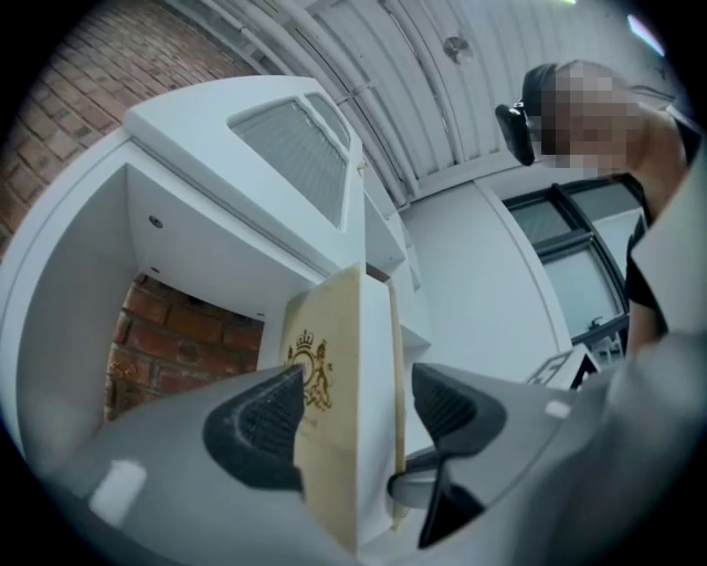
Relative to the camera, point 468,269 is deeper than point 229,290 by 90 cm.
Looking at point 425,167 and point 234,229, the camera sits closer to point 234,229.
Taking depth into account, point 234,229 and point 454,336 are 117 cm apart.
